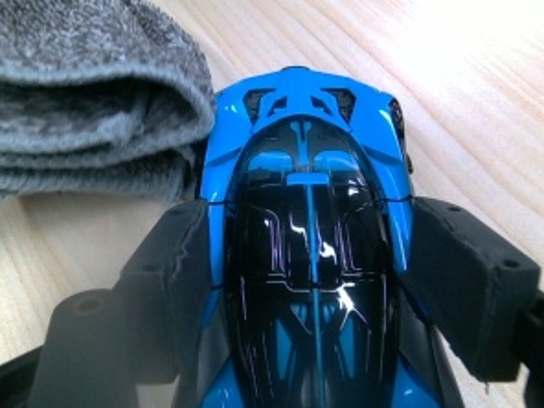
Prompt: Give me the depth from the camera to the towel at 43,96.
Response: Close to 114 millimetres.

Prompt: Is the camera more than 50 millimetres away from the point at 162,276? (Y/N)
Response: Y.

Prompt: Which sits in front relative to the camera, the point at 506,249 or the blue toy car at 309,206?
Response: The point at 506,249 is nearer.

